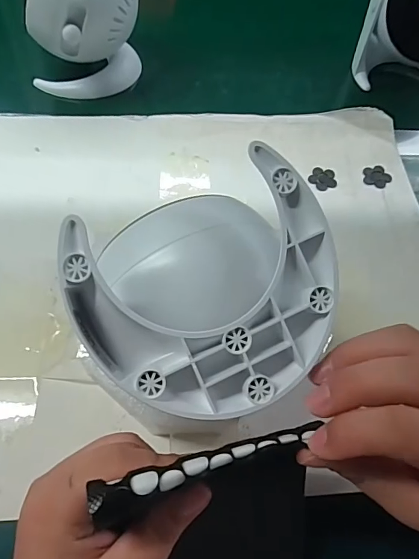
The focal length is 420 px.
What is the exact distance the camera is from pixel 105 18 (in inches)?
15.18

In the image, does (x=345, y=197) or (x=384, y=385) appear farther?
(x=345, y=197)

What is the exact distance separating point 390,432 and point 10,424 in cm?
22.8

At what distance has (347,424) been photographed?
15.9 centimetres

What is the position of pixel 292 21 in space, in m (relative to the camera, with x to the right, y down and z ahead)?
(0.101, -0.312, 0.506)

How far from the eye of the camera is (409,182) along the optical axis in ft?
1.29

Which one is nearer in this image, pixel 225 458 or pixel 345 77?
pixel 225 458

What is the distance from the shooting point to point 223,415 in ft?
0.57

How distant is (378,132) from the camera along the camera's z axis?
1.383 feet

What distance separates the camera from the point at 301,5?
49.2 centimetres

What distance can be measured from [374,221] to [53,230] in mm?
279

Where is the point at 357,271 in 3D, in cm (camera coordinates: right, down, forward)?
(12.4, -0.7, 34.9)

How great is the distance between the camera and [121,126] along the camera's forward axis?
1.355 ft

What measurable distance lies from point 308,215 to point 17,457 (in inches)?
8.98

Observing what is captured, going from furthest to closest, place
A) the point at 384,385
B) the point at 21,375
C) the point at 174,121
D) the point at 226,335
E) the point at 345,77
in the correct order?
the point at 345,77 > the point at 174,121 > the point at 21,375 > the point at 226,335 > the point at 384,385

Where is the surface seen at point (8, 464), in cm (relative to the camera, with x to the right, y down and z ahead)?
(-12.5, 11.4, 25.8)

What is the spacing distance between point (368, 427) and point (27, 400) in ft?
0.71

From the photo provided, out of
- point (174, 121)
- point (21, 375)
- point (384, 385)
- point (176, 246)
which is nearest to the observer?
point (384, 385)

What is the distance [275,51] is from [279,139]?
0.612 feet

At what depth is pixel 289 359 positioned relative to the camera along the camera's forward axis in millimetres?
186

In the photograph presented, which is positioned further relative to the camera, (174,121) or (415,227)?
(174,121)

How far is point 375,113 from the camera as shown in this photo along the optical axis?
42.5 cm

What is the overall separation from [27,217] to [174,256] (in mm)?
218
